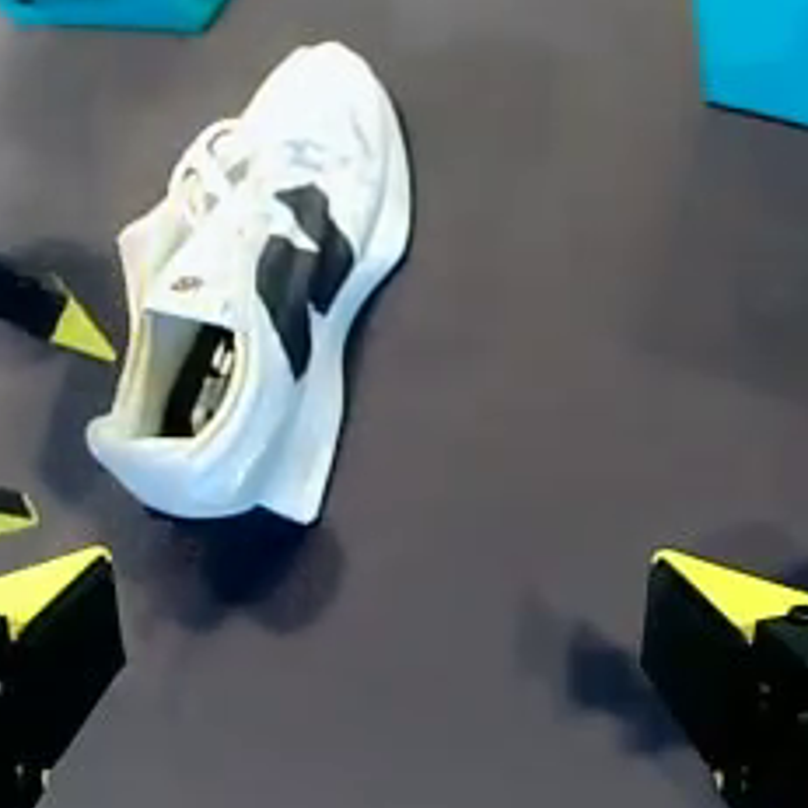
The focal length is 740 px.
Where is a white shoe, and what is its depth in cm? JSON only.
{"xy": [250, 278], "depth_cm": 34.1}
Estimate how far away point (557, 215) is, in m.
0.39
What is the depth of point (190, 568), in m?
0.40
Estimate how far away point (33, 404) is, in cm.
50.8
